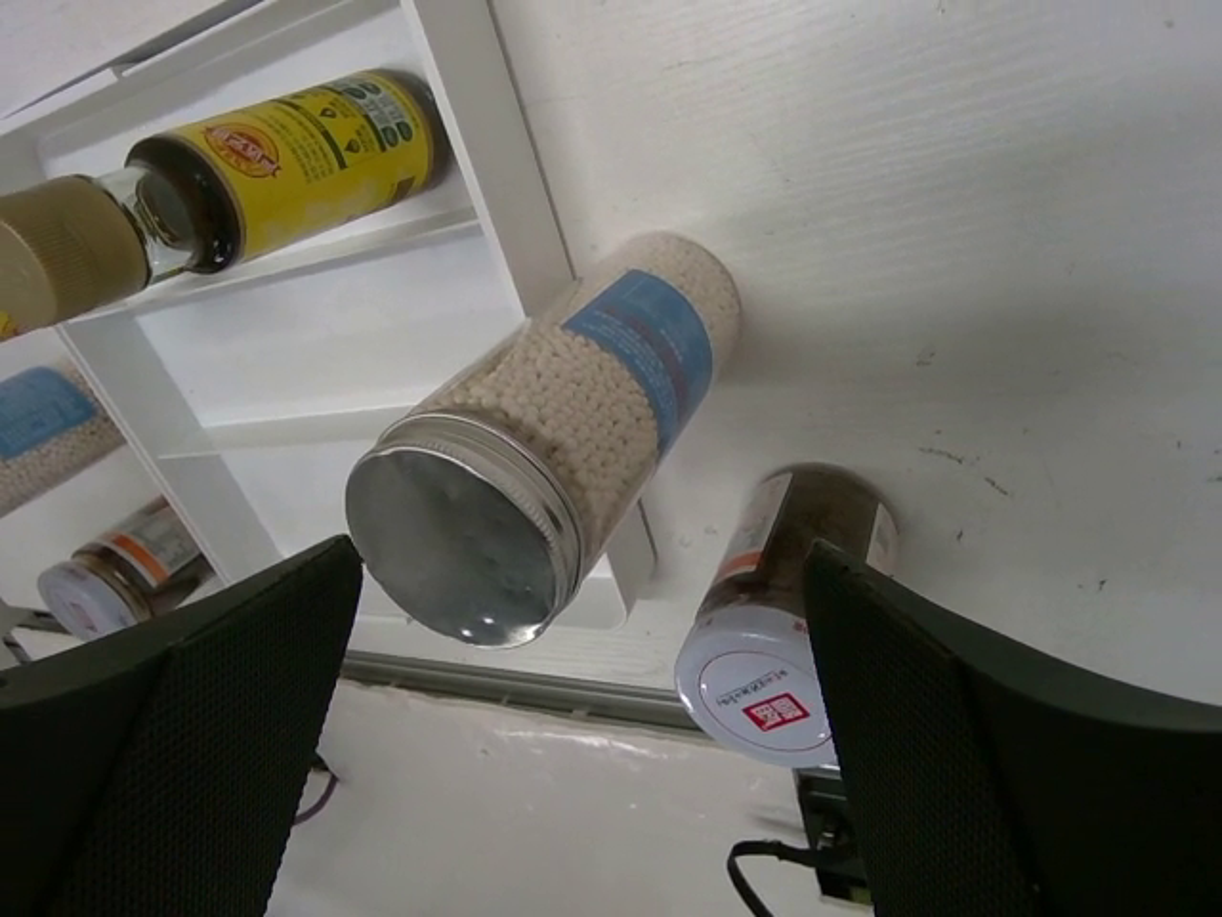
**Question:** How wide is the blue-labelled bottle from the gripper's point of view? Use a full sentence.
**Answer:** To fit around the blue-labelled bottle, the fingers should spread 5.3 centimetres.

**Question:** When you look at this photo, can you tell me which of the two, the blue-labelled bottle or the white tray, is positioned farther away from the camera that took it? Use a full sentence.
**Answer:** Of the pair the blue-labelled bottle and the white tray, the one farther out is the white tray.

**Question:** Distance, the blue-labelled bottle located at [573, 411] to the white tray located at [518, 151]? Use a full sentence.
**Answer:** Taking depth into account, the blue-labelled bottle and the white tray are 12.8 centimetres apart.

